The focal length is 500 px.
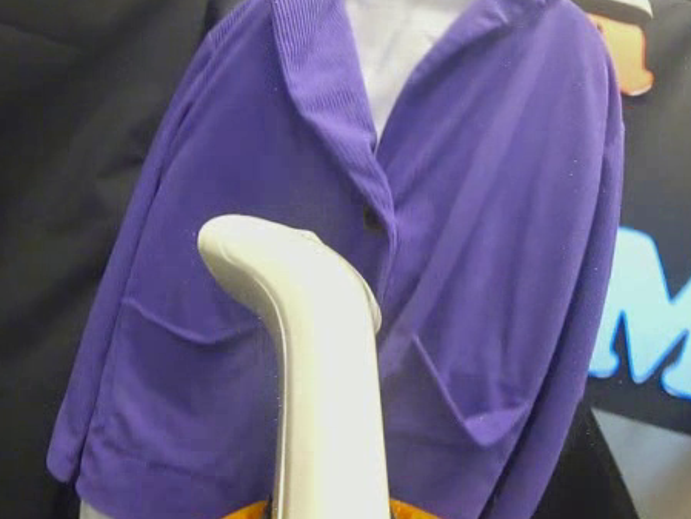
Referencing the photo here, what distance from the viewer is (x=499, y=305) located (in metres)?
0.315

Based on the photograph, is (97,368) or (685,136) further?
(685,136)

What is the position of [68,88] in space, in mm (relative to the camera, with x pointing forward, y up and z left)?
(764, 361, 493)

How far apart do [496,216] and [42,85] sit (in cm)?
79.2

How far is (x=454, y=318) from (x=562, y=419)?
12.2 cm

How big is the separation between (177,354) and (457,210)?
22.5 cm

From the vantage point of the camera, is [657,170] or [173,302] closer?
[173,302]

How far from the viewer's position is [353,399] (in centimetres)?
13.5

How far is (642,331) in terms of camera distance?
0.779 meters

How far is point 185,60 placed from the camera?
0.974m

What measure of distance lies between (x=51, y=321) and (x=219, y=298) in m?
0.649

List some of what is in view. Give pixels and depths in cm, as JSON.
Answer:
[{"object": "garment steamer", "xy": [322, 436], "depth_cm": 12.5}, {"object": "purple cardigan", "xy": [407, 251], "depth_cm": 31.4}, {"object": "white inner garment", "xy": [399, 28], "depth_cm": 36.0}]

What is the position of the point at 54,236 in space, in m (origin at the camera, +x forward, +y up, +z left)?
(0.789, 0.054, 0.513)

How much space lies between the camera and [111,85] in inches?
33.34

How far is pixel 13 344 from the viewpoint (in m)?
0.747

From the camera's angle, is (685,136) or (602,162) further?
(685,136)

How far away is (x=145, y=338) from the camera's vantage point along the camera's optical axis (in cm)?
35.1

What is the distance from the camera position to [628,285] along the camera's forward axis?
0.797 metres
